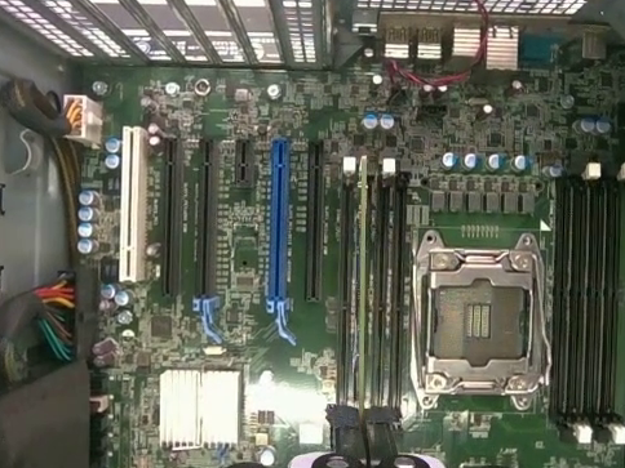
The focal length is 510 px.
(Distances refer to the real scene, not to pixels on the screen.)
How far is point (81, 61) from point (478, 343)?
10.93 inches

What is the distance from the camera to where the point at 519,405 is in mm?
290

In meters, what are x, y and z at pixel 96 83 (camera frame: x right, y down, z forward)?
(-0.124, -0.087, 0.297)

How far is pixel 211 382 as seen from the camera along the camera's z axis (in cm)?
29.0

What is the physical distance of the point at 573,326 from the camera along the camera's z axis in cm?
28.5

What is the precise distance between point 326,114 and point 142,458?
0.742 feet

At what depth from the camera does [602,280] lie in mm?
287

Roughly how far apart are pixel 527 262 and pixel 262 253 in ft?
0.498

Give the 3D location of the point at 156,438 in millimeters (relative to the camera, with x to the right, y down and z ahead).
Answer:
(-90, 119, 297)

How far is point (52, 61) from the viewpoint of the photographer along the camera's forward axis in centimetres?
27.8

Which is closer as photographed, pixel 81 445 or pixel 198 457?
pixel 81 445

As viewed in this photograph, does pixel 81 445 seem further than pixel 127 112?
No

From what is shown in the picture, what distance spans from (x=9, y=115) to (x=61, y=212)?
0.064 meters

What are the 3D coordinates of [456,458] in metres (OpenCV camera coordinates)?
(0.084, 0.131, 0.292)

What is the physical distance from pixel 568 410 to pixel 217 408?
201 mm

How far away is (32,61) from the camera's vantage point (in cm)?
26.1

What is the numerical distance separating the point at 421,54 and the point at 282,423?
0.731ft

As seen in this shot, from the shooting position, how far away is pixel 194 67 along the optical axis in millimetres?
297

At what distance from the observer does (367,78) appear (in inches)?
11.50

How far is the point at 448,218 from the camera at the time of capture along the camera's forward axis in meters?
0.291
